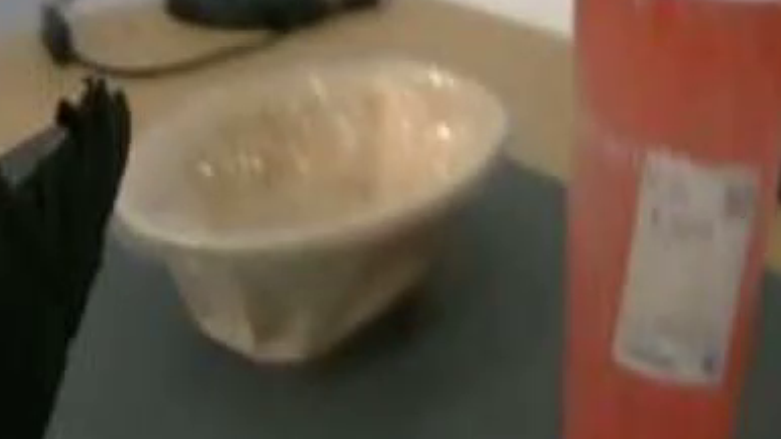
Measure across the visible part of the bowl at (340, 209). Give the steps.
Actual size ≈ 13.0 cm
Endpoints: (248, 78), (402, 296)
Size in pixels = √((402 − 248)² + (296 − 78)²) = 267 px
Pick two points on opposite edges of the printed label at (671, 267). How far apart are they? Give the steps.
Actual size ≈ 3.7 cm
Endpoints: (628, 260), (738, 279)
Size in pixels = √((738 − 628)² + (279 − 260)²) = 112 px
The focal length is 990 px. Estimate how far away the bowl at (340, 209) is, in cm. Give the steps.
Distance = focal length × actual size / size in pixels = 990 × 13.0 / 267 = 48.2 cm
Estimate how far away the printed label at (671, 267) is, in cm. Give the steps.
Distance = focal length × actual size / size in pixels = 990 × 3.7 / 112 = 32.7 cm
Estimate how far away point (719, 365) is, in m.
0.333
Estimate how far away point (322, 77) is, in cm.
55.2
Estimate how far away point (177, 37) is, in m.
0.839
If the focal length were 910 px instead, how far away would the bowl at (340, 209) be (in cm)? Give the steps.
Distance = focal length × actual size / size in pixels = 910 × 13.0 / 267 = 44.3 cm
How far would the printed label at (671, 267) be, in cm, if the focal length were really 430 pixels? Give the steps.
Distance = focal length × actual size / size in pixels = 430 × 3.7 / 112 = 14.2 cm
